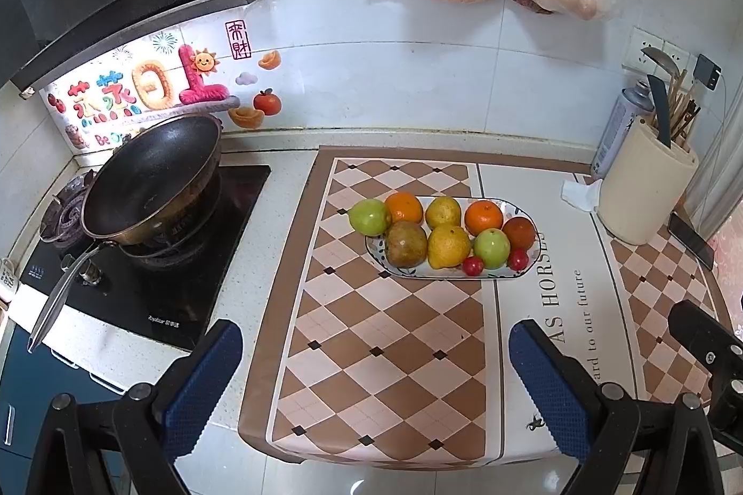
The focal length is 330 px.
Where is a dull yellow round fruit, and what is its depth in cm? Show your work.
Pixel: (450, 245)
Edge pixels: (427, 246), (471, 246)
Apparent span = 471 - 427 = 44 px
True span ≈ 6.1 cm
Depth = focal length · true span / apparent span = 330 · 6.1 / 44 = 45.7 cm
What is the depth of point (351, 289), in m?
0.463
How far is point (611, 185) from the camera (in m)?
0.480
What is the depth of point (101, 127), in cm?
65.1
